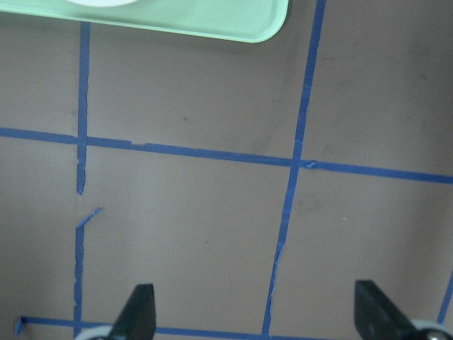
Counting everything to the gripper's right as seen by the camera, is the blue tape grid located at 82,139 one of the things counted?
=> no
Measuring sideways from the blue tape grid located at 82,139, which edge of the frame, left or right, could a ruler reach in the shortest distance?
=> left
